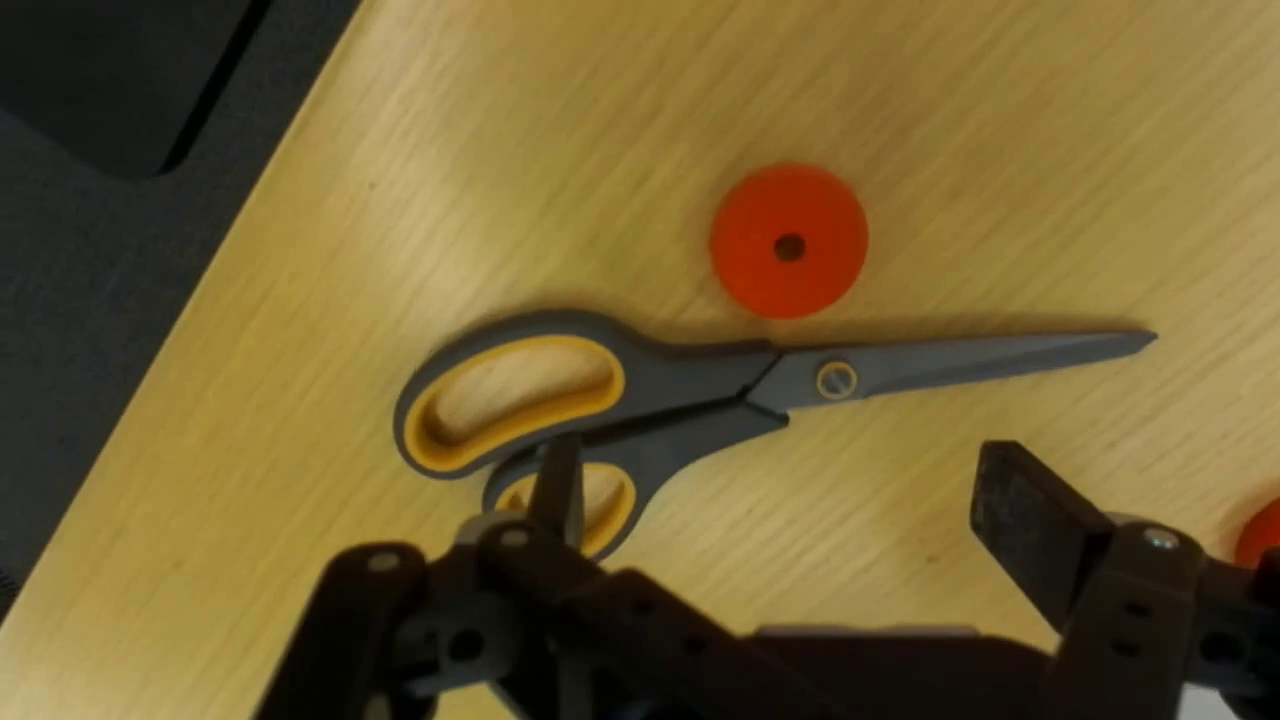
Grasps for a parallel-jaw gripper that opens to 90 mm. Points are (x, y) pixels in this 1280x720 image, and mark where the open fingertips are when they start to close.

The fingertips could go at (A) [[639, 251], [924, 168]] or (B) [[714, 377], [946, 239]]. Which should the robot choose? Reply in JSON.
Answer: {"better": "A", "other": "slips"}

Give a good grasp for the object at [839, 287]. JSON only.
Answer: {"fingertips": [[685, 298], [895, 171]]}

